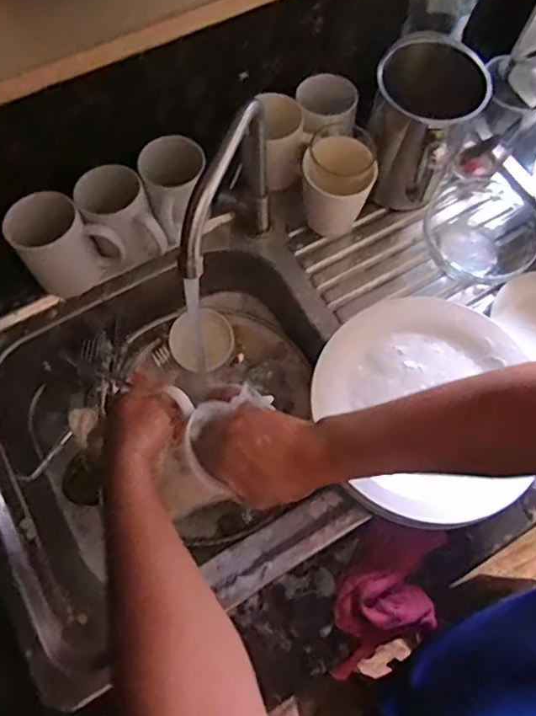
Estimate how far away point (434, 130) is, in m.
0.608
